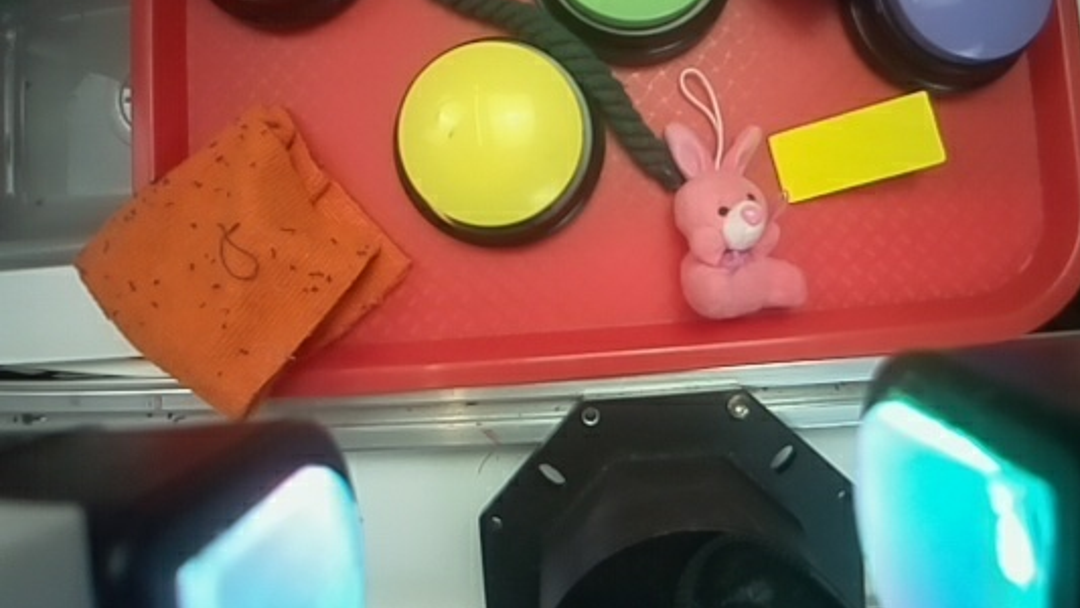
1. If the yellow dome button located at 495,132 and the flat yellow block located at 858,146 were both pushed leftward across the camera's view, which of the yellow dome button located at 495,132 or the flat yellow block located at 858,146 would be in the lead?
the yellow dome button
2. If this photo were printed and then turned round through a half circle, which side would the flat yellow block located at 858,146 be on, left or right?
left
